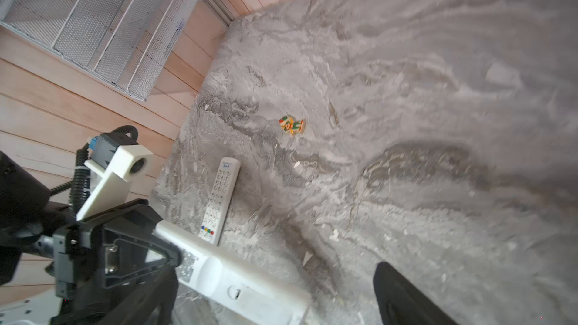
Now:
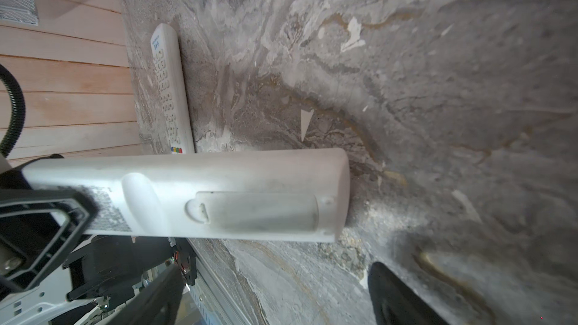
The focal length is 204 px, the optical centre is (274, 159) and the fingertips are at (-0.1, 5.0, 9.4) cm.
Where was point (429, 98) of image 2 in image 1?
[355, 273]
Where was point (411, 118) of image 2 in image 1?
[349, 278]
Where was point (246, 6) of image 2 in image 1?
[292, 189]
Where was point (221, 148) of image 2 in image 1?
[246, 245]
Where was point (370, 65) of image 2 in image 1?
[338, 250]
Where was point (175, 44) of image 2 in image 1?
[237, 170]
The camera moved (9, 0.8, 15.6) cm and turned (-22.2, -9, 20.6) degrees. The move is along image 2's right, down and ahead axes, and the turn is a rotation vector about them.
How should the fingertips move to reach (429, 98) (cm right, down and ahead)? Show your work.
Same point in image 1: (355, 273)
Lens distortion: small, but non-square pixels can throw off triangulation
Estimated depth ≈ 8.1 cm
Right of the camera = (x - centre x) × depth / focal length = (429 - 274) × 8.1 / 204 = 6.2 cm
Down from the camera = (y - centre y) × depth / focal length = (98 - 159) × 8.1 / 204 = -2.4 cm
From the fingertips = (right, down, depth) - fingertips = (6.2, -2.4, 8.1) - (-0.1, 5.0, 9.4) = (6.3, -7.4, -1.3) cm
Between the fingers? no
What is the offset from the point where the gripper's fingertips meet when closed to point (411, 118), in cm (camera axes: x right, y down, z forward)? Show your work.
Same point in image 1: (349, 278)
Lens distortion: small, but non-square pixels can throw off triangulation
Estimated depth ≈ 8.6 cm
Right of the camera ≈ 5.9 cm
Down from the camera ≈ -1.6 cm
From the fingertips = (right, down, depth) - fingertips = (5.9, -1.6, 8.6) - (-0.1, 5.0, 9.4) = (6.0, -6.6, -0.8) cm
Between the fingers? no
